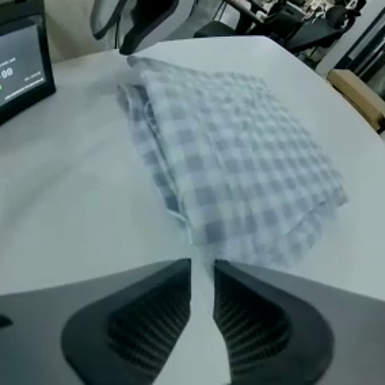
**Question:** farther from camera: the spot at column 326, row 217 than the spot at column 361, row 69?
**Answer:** nope

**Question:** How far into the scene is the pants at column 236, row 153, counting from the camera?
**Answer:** about 21.7 cm

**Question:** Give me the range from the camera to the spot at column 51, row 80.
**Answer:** about 16.1 cm

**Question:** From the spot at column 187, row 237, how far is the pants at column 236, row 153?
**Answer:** about 10.8 cm

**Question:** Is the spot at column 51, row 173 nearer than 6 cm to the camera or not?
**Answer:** nope

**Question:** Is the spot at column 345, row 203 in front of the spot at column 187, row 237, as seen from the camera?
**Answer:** nope

